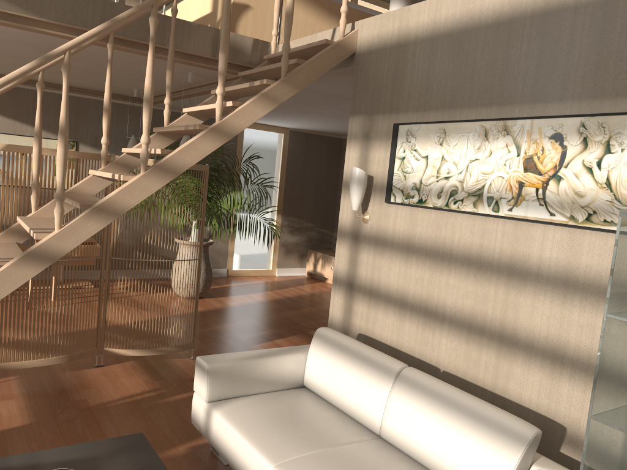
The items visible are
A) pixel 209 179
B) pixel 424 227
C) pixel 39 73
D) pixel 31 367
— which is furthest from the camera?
pixel 209 179

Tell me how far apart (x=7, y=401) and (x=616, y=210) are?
365cm

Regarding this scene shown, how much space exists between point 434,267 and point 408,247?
0.77ft

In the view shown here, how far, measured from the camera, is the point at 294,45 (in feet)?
14.2

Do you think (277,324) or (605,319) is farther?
(277,324)

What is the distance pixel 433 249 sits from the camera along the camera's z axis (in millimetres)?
3054

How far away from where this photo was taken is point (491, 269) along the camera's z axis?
2.73 meters

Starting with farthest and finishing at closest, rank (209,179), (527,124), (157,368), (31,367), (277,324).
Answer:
(209,179)
(277,324)
(157,368)
(31,367)
(527,124)

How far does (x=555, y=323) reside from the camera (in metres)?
2.44

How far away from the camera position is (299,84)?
347cm

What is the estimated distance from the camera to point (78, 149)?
23.0 ft

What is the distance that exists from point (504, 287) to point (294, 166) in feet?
21.2

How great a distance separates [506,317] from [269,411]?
4.20 feet

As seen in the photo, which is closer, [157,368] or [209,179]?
[157,368]

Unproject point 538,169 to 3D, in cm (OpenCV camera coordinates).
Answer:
(104, -30, 251)

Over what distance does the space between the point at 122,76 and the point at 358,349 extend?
4.18 metres

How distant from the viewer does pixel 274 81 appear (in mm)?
3448

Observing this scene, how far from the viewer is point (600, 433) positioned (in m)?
1.71

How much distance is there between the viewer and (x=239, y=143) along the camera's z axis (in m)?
8.24

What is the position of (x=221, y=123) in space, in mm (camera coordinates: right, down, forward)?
(-545, -661, 3214)

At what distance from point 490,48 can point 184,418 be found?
2.84 metres

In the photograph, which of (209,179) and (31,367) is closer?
(31,367)

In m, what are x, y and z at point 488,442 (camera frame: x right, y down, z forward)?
(0.70, 0.82, 2.16)
